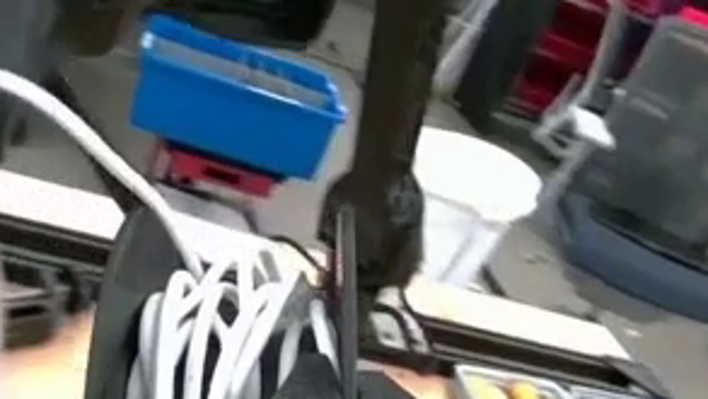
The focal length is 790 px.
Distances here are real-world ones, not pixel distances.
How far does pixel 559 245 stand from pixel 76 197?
1.67 metres

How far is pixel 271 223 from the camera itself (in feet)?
7.38

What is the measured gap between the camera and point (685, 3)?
177.86 inches

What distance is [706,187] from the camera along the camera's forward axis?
8.064 ft

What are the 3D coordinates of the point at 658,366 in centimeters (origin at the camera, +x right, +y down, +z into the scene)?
(107.8, 60.3, 287.5)

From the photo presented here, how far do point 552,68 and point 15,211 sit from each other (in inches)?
170.10

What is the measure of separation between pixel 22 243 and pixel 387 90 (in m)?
0.32

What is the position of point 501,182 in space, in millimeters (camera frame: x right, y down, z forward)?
(338, -35, 1888)

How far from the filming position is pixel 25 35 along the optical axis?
0.13m

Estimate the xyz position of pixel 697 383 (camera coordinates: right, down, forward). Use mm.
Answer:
(1217, 664, 2881)

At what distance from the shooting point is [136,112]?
2015 mm

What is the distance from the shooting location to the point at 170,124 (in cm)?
203.0

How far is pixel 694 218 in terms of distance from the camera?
2.45 metres

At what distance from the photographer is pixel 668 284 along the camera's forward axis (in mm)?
2094

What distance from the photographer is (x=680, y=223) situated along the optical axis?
2.45 m

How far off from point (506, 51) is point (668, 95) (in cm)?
223.2
